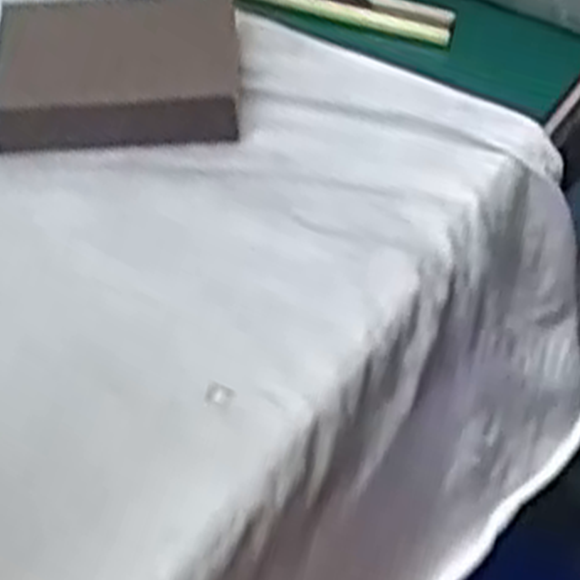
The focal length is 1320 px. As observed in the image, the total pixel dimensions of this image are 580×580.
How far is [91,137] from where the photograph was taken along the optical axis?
0.496 m

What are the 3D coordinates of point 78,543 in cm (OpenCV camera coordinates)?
(-6.2, 7.4, 38.9)

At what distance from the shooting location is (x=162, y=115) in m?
0.489

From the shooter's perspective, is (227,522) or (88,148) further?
(88,148)

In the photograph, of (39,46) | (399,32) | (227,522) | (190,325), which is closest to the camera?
(227,522)

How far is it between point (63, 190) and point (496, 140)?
16.7 cm

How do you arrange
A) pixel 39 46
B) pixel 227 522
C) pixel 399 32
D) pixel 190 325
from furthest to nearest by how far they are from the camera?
pixel 399 32 → pixel 39 46 → pixel 190 325 → pixel 227 522

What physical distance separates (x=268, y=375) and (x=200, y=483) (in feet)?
0.149

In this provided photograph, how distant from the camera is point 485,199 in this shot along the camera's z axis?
0.490m

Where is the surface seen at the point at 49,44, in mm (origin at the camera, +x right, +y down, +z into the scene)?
(-89, -91, 483)

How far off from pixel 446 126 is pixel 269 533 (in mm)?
185

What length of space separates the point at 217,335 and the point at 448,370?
0.101m

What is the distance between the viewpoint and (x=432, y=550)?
1.729 feet

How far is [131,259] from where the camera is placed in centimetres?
45.7

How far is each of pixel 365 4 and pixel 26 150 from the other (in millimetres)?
163

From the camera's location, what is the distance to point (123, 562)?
0.385m

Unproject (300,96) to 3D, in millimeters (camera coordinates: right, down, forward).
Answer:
(4, -77, 523)

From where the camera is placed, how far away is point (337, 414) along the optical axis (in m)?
0.426

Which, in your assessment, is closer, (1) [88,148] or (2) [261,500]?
(2) [261,500]

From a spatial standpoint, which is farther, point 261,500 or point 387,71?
point 387,71

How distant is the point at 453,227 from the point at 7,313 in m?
0.161

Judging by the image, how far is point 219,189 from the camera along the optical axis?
0.488 m

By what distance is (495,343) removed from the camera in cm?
50.4
